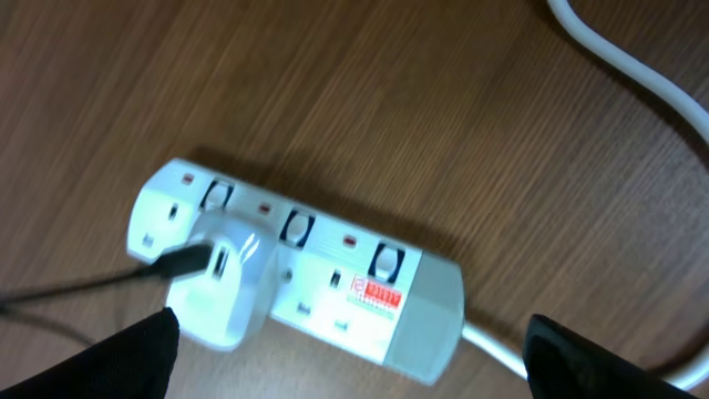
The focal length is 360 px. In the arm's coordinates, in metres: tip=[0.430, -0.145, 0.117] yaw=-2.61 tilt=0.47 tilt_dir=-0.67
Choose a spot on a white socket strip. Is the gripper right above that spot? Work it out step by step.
White socket strip: pixel (370, 293)
Spot straight below the gripper: (385, 265)
Gap right in the image ≈ -0.008 m
Gap up in the image ≈ -0.015 m
Image right, in the arm's axes = (cos(yaw), sin(yaw)) = (cos(-2.61), sin(-2.61)) = (-0.862, -0.507)
Image up, in the arm's axes = (-sin(yaw), cos(yaw)) = (0.507, -0.862)
Move = gap right · image right + gap up · image up = -0.008 · (-0.862, -0.507) + (-0.015) · (0.507, -0.862) = (-0.001, 0.017) m
New position = tip + move = (0.430, -0.145) + (-0.001, 0.017) = (0.429, -0.128) m
Length of the move = √((-0.001)² + 0.017²) = 0.017 m
Lined up (within 0.02 m)? 0.017 < 0.02, so yes
